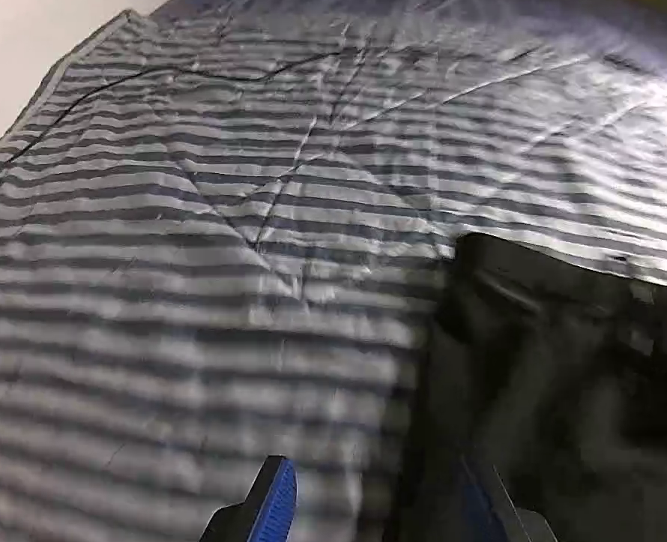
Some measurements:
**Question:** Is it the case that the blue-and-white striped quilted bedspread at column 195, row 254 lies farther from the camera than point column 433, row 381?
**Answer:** Yes.

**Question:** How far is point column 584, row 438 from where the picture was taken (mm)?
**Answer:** 193 mm.

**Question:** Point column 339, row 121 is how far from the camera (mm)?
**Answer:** 366 mm.

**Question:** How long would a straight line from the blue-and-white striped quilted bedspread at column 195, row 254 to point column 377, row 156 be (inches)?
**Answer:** 5.8 in.

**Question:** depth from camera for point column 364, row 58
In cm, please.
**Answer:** 44.7 cm.

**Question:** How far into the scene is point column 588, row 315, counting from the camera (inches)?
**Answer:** 9.2 in.

